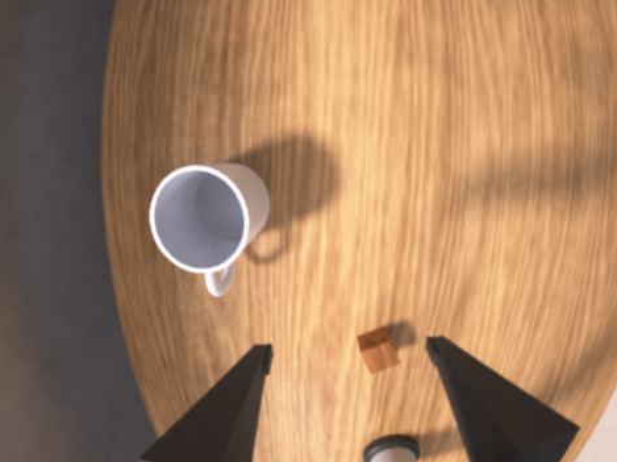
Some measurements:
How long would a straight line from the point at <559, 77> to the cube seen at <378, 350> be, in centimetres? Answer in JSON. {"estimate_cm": 40.7}
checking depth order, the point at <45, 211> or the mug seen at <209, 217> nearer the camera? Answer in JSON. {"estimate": "mug seen at <209, 217>"}
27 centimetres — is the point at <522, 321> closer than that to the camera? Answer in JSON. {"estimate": false}
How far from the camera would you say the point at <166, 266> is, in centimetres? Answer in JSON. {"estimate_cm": 37.0}
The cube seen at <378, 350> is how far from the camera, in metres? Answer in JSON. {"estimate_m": 0.339}
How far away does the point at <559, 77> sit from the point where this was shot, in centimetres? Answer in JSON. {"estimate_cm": 29.1}
